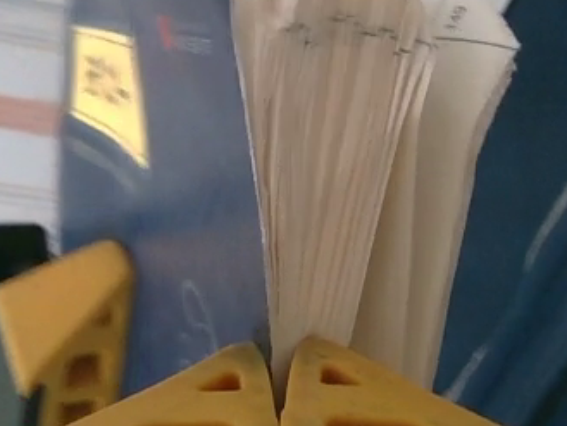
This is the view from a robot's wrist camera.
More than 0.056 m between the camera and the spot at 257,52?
yes
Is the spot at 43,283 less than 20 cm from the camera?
yes
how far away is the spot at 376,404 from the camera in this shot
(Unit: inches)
3.0 in
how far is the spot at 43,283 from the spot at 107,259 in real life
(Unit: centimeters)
1.6 cm
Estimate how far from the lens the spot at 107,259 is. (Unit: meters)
0.159 m
